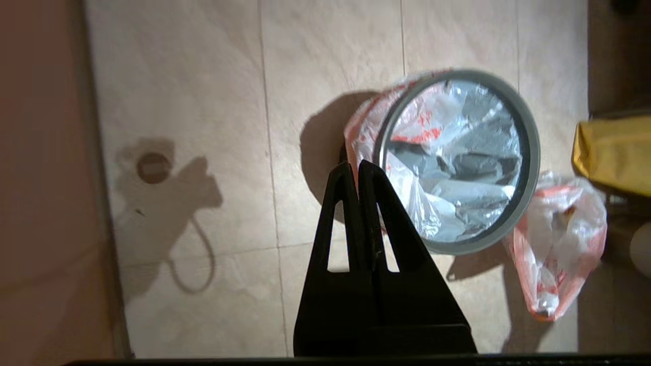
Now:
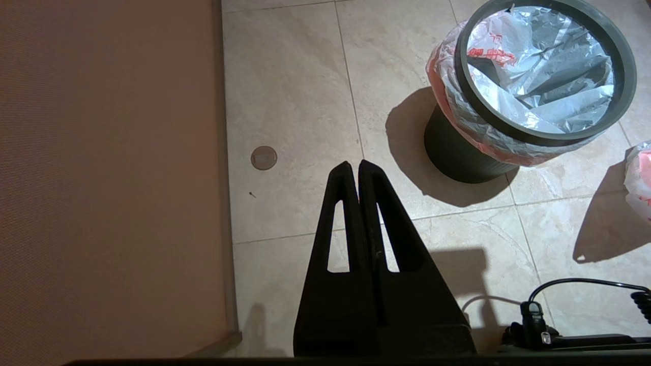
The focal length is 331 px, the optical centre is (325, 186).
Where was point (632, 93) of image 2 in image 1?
[526, 204]
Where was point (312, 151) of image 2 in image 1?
[213, 163]
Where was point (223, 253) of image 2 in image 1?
[106, 291]
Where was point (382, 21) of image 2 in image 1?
out of view
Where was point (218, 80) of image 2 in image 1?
[81, 58]
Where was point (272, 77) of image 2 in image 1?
[162, 53]
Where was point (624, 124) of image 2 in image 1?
hidden
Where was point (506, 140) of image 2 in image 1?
hidden
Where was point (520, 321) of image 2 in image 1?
hidden
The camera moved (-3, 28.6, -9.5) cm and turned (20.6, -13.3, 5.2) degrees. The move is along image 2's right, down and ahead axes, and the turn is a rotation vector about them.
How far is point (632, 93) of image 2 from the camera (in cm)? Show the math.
In image 1: (526, 204)
Lens distortion: small
With the camera's turn undone = (526, 204) rotated by (-20.6, 13.3, -5.2) degrees = (686, 320)
Disparity in y = 320 - 93 = 227 px
Pixels from centre = 320 - 186 = 134 px
Depth = (focal length * move down - pixels from centre * move ahead) / disparity = (331 * 28.6 - 134 * (-9.5)) / 227 = (9466.6 - (-1273)) / 227 = 10739.6 / 227 = 47.3 cm
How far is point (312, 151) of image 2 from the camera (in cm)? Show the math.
In image 1: (213, 163)
Lens distortion: small
With the camera's turn undone = (213, 163) rotated by (-20.6, 13.3, -5.2) degrees = (295, 290)
Disparity in y = 290 - 151 = 139 px
Pixels from centre = 290 - 186 = 104 px
Depth = (focal length * move down - pixels from centre * move ahead) / disparity = (331 * 28.6 - 104 * (-9.5)) / 139 = (9466.6 - (-988)) / 139 = 10454.6 / 139 = 75.2 cm
